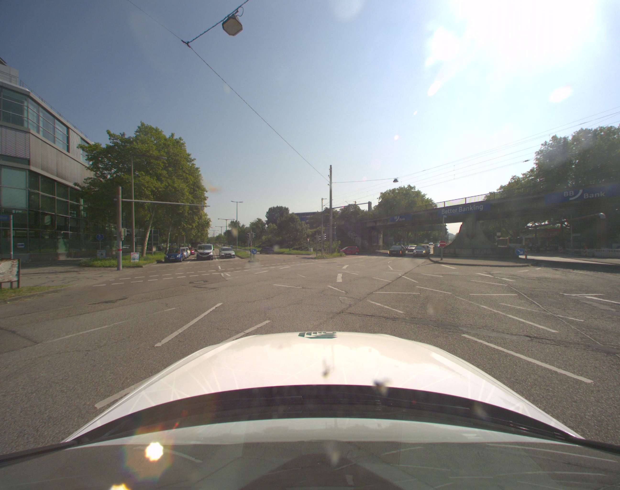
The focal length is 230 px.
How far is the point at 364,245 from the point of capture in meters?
48.8

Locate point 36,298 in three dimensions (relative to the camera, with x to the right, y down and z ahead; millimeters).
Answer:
(-10279, 2006, 8571)

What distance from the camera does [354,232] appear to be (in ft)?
169

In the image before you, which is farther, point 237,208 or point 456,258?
point 237,208

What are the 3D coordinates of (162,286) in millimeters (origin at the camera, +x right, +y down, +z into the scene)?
(-6870, 1892, 10506)

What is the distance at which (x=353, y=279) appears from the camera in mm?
11355

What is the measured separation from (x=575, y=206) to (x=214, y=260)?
125 feet

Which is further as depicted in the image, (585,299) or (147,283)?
(147,283)

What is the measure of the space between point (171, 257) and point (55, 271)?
9.28m

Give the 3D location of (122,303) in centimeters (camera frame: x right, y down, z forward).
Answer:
(-589, 183, 713)

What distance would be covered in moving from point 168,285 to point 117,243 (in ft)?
35.2

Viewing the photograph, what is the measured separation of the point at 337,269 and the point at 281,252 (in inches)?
1335

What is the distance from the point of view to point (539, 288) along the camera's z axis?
330 inches

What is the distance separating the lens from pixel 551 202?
21.5 m

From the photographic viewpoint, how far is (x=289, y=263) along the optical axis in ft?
72.0

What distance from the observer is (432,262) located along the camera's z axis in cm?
2152

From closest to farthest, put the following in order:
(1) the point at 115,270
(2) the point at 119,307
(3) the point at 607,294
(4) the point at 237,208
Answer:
(2) the point at 119,307, (3) the point at 607,294, (1) the point at 115,270, (4) the point at 237,208

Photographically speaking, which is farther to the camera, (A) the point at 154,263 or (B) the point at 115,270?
(A) the point at 154,263

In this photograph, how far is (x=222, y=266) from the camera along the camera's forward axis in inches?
811

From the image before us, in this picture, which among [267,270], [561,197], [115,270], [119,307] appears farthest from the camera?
[561,197]

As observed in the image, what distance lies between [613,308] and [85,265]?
2970 cm

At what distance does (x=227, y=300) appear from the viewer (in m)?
7.25

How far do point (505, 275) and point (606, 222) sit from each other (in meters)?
42.0
